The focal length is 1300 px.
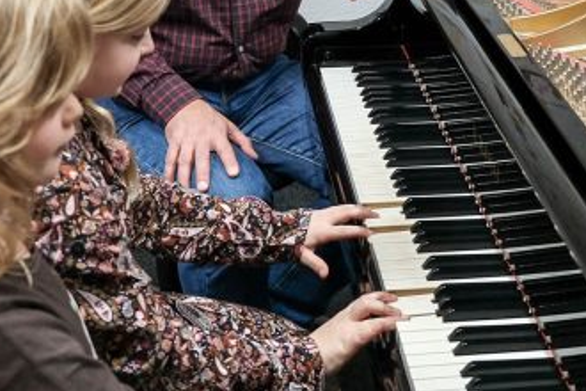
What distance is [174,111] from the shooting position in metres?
2.61

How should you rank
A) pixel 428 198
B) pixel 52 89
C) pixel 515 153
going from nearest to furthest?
pixel 52 89, pixel 515 153, pixel 428 198

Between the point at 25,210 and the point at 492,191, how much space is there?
0.83 metres

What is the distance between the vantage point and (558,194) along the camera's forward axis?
1.55 m

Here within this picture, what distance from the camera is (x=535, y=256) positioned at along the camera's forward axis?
179cm

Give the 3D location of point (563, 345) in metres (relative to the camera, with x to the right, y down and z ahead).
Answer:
(0.34, 0.19, 1.63)

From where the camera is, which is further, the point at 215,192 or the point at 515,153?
the point at 215,192

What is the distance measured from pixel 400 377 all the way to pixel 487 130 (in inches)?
19.8

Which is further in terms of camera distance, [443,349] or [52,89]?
[443,349]

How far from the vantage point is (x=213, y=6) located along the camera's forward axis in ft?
9.23

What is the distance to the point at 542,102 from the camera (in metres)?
1.71

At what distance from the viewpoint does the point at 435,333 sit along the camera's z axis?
1727 mm

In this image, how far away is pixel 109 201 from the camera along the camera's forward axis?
171 centimetres

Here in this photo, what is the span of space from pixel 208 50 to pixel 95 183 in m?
1.16

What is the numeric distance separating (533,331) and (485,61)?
45cm

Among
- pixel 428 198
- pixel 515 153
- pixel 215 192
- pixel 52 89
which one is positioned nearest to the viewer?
pixel 52 89

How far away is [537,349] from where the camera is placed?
1655 mm

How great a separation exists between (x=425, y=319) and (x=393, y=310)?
0.05m

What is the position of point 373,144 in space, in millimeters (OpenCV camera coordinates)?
(139, -87, 2216)

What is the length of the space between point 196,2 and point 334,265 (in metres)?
0.65

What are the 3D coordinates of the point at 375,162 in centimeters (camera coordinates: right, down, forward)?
(14, -6, 216)

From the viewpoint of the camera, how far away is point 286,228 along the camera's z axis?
2110mm

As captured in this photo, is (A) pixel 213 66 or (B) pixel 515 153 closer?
(B) pixel 515 153
